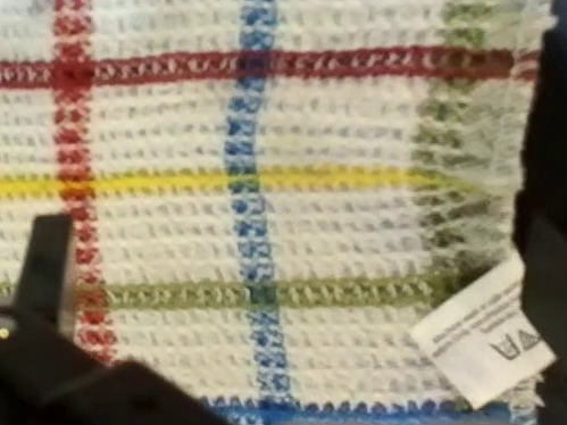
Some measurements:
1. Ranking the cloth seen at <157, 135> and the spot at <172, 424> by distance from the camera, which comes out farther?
Comparing the spot at <172, 424> and the cloth seen at <157, 135>, the more distant object is the cloth seen at <157, 135>.
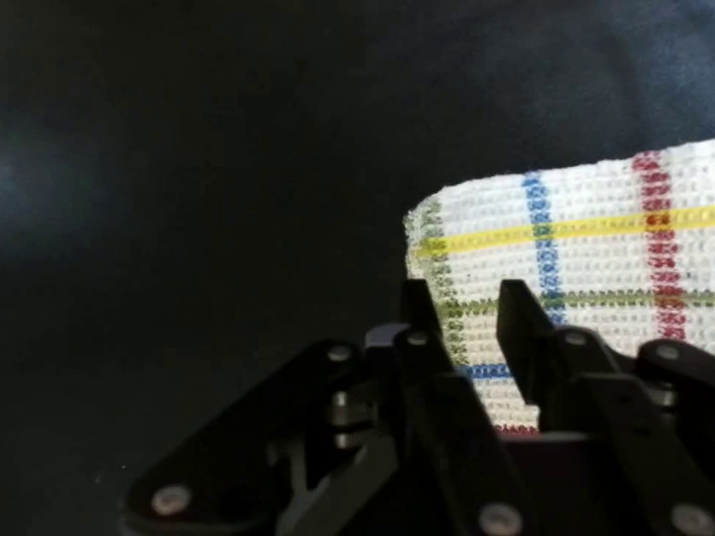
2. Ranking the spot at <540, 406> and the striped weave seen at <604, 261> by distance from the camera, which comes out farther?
Comparing the striped weave seen at <604, 261> and the spot at <540, 406>, the more distant object is the striped weave seen at <604, 261>.
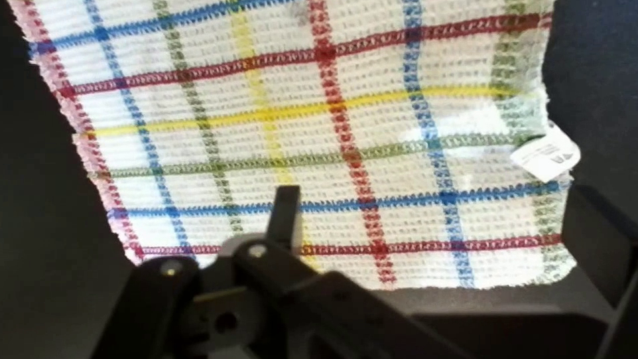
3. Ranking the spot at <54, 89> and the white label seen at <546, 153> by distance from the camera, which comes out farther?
Comparing the white label seen at <546, 153> and the spot at <54, 89>, the more distant object is the spot at <54, 89>.
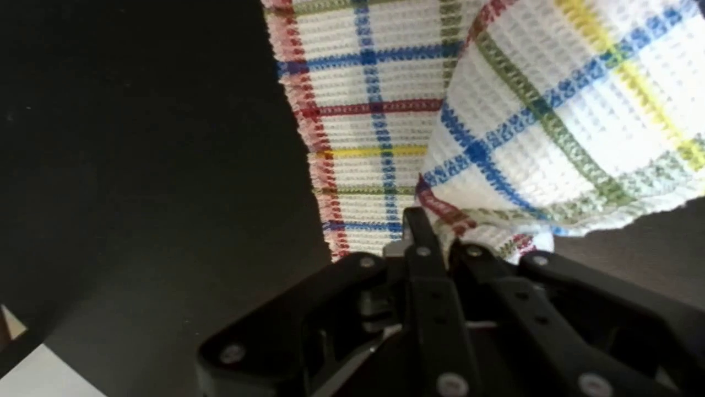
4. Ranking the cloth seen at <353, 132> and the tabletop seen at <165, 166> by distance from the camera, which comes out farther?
Comparing the tabletop seen at <165, 166> and the cloth seen at <353, 132>, the more distant object is the tabletop.
